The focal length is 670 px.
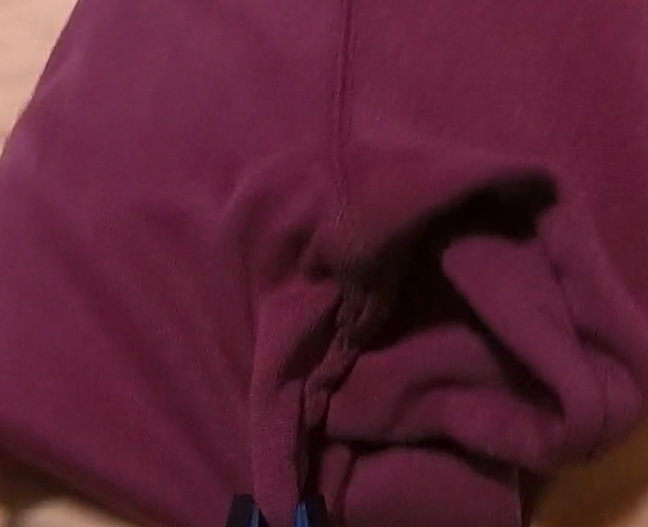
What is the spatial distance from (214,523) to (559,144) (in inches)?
5.33

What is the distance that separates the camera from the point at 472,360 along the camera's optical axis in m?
0.150

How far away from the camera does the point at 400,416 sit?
0.157 m

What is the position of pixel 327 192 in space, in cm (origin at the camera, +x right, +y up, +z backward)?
(0.1, 1.8, -16.9)

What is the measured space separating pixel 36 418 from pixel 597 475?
0.529 feet

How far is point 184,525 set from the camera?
16.3cm

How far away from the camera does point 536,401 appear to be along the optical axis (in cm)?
14.5

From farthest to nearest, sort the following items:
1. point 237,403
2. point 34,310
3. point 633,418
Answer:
point 34,310
point 237,403
point 633,418

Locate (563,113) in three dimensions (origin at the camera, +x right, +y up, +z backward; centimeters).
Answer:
(6.6, 4.3, -17.5)

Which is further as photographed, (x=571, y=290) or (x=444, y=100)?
(x=444, y=100)

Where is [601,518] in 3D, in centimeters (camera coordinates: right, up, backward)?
(7.7, -6.6, -16.2)

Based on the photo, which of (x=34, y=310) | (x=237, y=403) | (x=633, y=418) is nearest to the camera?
(x=633, y=418)

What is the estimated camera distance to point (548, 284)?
0.484 feet

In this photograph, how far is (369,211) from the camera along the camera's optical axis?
0.512 feet

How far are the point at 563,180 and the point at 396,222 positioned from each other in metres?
0.045

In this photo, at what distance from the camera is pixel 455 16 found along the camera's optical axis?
196 millimetres

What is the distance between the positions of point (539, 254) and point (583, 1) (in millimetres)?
88

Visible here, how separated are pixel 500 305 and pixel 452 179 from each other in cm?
3.0

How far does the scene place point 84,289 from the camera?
0.615 feet

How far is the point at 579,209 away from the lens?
0.157 meters

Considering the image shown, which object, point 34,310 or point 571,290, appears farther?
point 34,310

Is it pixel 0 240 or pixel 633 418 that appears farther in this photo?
pixel 0 240

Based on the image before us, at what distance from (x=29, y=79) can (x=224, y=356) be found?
236 millimetres
